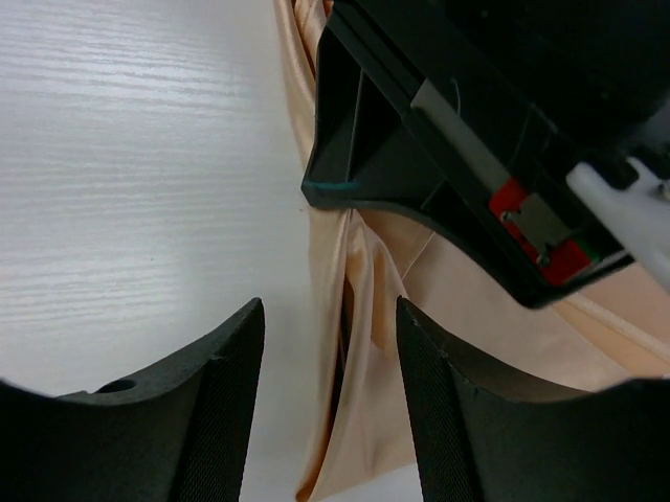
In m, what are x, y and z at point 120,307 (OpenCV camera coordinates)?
(-0.093, 0.025, 0.179)

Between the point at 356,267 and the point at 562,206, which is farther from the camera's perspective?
the point at 356,267

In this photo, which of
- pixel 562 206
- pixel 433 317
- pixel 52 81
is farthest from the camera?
pixel 433 317

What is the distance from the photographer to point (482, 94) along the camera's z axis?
0.072m

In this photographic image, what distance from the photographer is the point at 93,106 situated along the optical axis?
0.165m

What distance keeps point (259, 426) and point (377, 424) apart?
0.060 meters

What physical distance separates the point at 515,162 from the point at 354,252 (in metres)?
0.110

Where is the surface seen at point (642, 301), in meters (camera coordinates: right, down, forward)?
(0.189, 0.031, 0.248)

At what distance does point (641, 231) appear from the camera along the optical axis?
62mm

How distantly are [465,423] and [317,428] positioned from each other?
14.3 centimetres

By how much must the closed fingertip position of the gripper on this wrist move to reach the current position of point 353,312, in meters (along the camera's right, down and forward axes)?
(0.011, 0.007, 0.038)

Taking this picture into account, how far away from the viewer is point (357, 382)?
0.191 metres

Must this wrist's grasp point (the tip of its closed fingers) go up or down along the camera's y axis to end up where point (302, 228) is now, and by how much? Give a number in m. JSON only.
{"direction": "up", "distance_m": 0.032}

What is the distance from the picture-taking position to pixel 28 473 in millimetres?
41

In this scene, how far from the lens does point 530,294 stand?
83mm

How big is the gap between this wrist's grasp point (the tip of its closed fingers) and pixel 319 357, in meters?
0.059

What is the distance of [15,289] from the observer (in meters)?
0.167

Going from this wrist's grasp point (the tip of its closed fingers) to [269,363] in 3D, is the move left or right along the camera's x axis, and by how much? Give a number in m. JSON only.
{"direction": "left", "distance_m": 0.029}

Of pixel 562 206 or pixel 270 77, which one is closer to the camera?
pixel 562 206

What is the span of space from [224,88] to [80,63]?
2.21 inches

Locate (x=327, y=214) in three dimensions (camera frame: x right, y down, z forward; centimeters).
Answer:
(-0.3, -1.7, 18.4)

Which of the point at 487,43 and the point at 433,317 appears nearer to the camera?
the point at 487,43

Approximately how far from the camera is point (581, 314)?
235 millimetres

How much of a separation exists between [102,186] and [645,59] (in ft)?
0.593

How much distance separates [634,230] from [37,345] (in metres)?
0.208

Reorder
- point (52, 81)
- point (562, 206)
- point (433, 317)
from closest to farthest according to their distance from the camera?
point (562, 206), point (52, 81), point (433, 317)

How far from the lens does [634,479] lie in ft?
0.121
